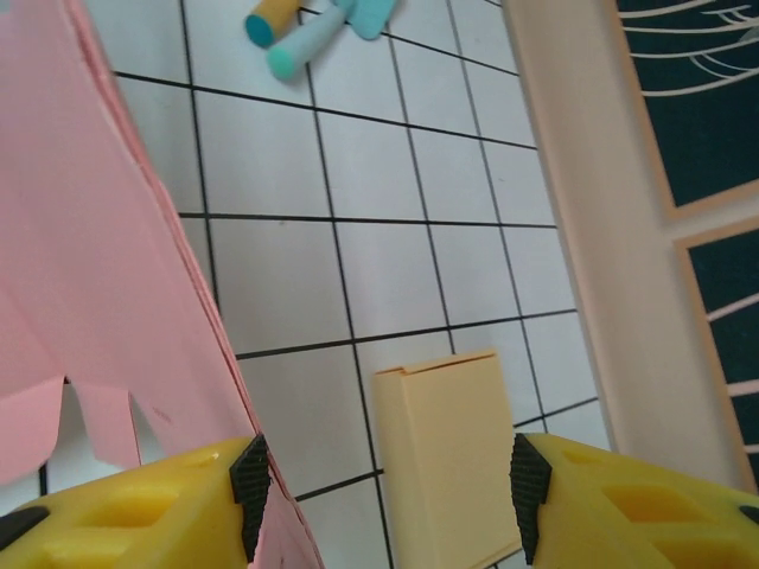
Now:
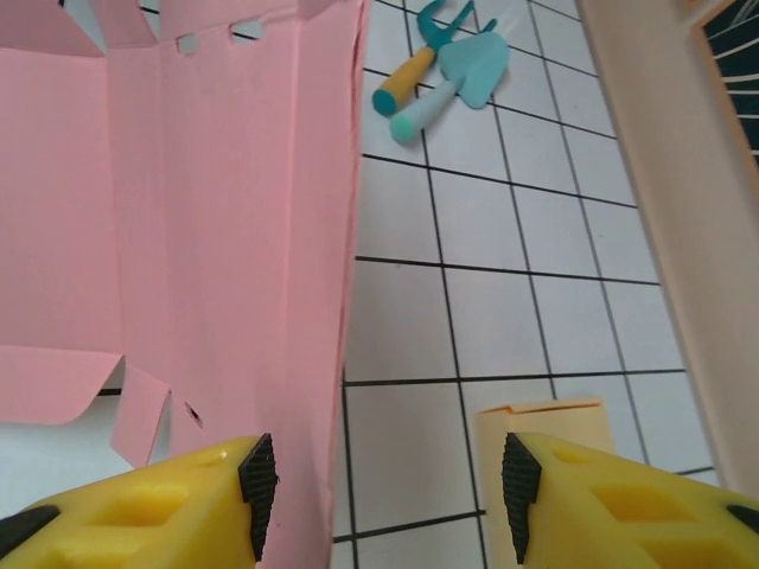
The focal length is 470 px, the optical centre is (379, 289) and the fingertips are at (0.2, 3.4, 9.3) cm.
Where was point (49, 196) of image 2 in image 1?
out of view
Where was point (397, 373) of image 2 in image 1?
[288, 341]
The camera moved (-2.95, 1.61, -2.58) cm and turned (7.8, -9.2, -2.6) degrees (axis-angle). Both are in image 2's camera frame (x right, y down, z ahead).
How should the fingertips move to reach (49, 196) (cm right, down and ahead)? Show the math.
Match in image 1: out of view, so can't triangulate
Depth by eye ≈ 21.7 cm
Right of the camera ≈ -15.4 cm
Down from the camera ≈ -4.4 cm
Offset = (right, down, depth) - fingertips = (-15.4, -4.4, 21.7) - (0.2, 3.4, 9.3) = (-15.6, -7.8, 12.4) cm
If I closed now, would that point be between the fingertips? no
